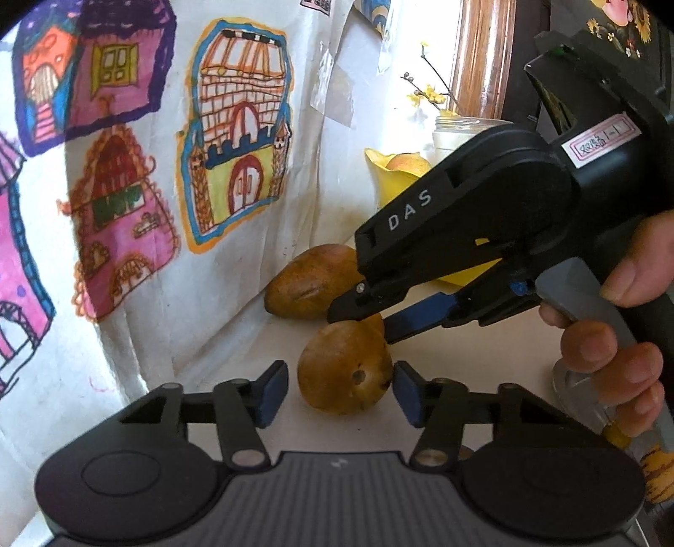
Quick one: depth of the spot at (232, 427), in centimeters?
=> 7.1 cm.
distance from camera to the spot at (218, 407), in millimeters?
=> 80 mm.
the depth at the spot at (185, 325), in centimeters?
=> 12.3 cm.
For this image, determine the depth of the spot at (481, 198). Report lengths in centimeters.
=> 8.6 cm.
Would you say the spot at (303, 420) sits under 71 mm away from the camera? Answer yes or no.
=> No.
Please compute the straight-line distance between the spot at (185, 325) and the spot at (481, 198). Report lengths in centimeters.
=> 12.4 cm.
